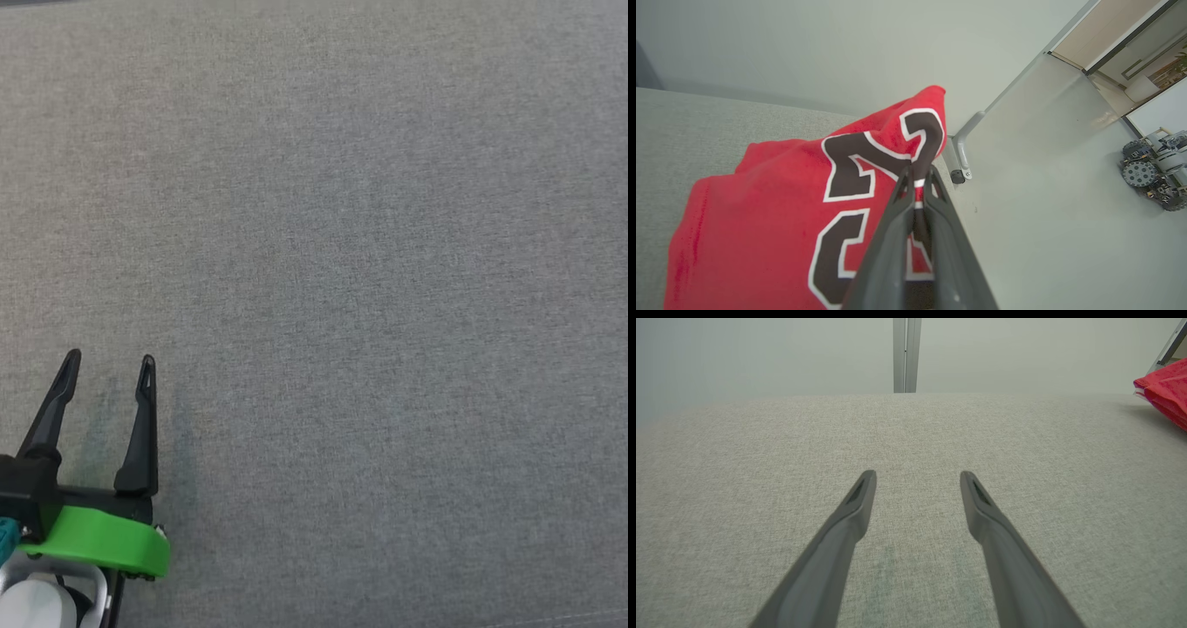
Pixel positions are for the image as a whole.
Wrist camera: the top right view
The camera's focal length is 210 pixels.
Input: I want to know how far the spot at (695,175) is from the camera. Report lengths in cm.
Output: Roughly 20.7 centimetres
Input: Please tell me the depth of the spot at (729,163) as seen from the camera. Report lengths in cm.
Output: Roughly 22.9 centimetres
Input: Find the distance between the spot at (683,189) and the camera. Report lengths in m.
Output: Roughly 0.196 metres
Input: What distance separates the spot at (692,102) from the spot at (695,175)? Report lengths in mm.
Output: Roughly 110 millimetres
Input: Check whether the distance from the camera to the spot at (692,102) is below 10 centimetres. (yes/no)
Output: No
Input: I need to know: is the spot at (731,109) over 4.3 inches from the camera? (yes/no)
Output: Yes
